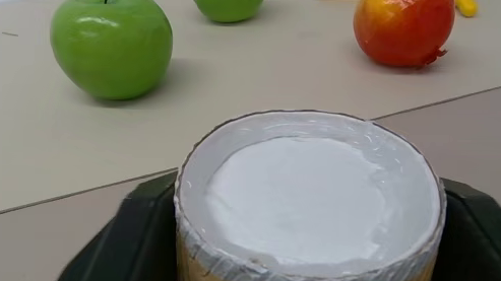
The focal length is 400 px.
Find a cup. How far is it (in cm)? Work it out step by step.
Location: (310, 211)
Edges: (178, 255), (435, 255)
Apparent size = 435 − 178 = 257 px
Real size ≈ 4.8 cm
Distance from the camera = focal length × real size ÷ apparent size = 400 × 4.8 ÷ 257 = 7.5 cm
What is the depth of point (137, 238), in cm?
6.9
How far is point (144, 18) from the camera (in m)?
0.25
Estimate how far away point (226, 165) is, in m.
0.09
